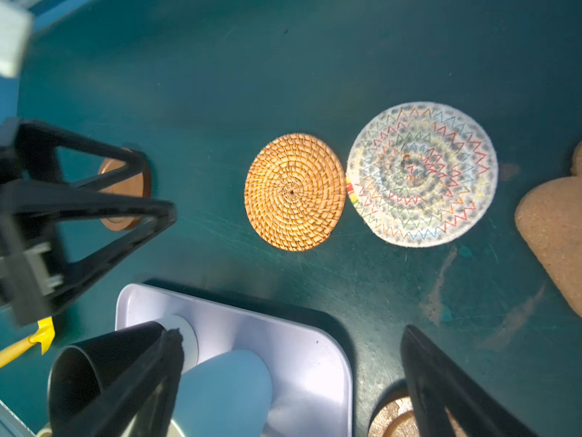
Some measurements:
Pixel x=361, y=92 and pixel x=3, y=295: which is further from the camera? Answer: pixel x=361, y=92
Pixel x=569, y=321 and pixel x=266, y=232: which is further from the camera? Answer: pixel x=266, y=232
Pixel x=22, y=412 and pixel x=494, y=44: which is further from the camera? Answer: pixel x=22, y=412
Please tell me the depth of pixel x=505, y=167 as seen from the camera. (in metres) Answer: around 0.175 m
